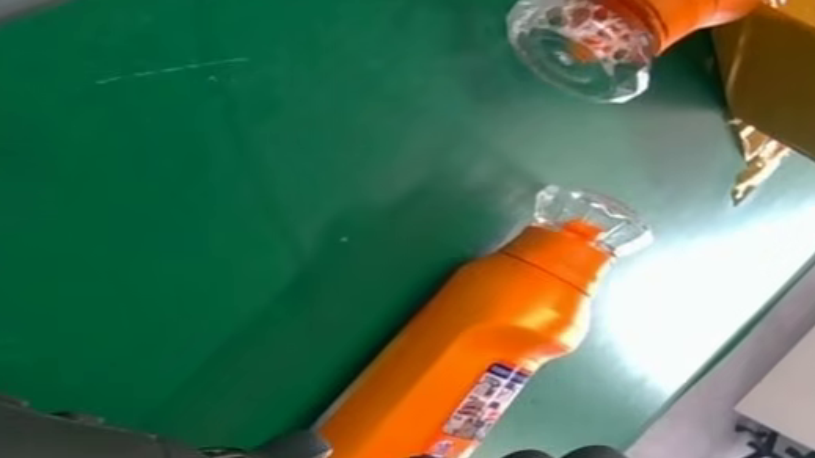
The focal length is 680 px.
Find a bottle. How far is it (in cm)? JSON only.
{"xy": [503, 322], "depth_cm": 35.9}
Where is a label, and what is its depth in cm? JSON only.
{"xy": [498, 386], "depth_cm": 37.0}
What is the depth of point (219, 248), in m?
0.293
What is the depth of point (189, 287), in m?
0.291
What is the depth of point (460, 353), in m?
0.354
